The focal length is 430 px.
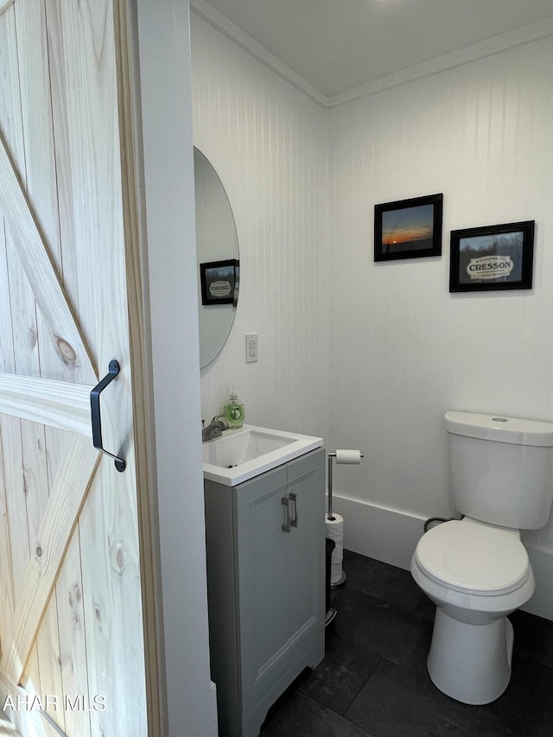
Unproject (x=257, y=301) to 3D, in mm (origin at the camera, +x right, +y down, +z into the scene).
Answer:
(-85, -307, 1978)

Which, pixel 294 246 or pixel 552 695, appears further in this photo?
pixel 294 246

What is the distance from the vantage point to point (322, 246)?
2385 mm

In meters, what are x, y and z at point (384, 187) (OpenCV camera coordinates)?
(0.54, -0.91, 2.19)

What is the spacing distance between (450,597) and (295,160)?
1976mm

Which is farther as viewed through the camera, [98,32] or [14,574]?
[14,574]

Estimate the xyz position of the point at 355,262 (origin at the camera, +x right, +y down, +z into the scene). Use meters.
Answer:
(0.42, -0.57, 2.33)

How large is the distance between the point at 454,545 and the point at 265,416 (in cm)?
95

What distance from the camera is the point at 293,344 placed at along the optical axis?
221 cm

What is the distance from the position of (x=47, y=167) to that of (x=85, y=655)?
1196mm

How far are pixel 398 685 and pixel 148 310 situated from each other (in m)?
1.58

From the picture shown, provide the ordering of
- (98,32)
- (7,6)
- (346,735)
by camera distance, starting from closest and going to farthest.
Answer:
(98,32)
(7,6)
(346,735)

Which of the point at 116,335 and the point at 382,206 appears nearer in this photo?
the point at 116,335

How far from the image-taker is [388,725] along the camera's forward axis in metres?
1.39

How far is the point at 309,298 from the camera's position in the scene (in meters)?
2.30

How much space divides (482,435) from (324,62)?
1.81 meters

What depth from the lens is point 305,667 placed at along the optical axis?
61.6 inches

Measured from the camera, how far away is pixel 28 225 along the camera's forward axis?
42.5 inches

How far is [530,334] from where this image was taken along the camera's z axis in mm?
1866

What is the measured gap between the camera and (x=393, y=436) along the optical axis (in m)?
2.29

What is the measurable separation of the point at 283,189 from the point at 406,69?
79 cm

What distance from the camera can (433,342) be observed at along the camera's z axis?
6.95ft

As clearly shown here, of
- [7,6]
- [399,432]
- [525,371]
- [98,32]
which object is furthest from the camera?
[399,432]
